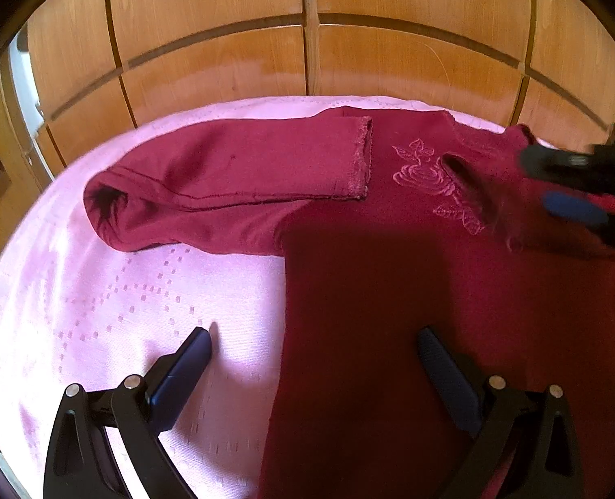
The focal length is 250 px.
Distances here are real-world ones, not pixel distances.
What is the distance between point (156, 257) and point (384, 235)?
0.13 meters

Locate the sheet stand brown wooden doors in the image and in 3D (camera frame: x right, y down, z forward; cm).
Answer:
(304, 58), at (-0.7, -31.2, 32.0)

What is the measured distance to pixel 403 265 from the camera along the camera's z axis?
0.11m

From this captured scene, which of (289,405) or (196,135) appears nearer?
(289,405)

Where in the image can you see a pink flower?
[426, 175]

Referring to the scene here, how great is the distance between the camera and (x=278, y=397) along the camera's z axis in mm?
84

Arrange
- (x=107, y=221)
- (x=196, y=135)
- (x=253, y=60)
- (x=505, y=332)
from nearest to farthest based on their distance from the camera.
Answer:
(x=505, y=332), (x=107, y=221), (x=196, y=135), (x=253, y=60)

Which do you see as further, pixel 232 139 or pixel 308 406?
pixel 232 139

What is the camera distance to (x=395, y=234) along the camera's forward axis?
0.12 m

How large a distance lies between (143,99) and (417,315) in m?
0.56

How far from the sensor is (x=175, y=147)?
0.15 meters

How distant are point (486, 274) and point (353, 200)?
0.08m

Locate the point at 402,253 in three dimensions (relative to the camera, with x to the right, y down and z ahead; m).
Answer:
(0.046, 0.002, 0.116)

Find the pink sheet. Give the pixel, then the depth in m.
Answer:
[109, 306], 0.112 m

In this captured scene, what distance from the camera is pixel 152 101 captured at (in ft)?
1.18

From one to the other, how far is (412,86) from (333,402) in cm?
46.5

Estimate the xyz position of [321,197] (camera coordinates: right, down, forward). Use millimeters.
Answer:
(7, -28, 134)

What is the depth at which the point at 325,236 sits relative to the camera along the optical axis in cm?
12.3

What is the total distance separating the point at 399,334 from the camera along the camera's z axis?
0.09m

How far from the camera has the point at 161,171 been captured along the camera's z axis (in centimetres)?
13.5
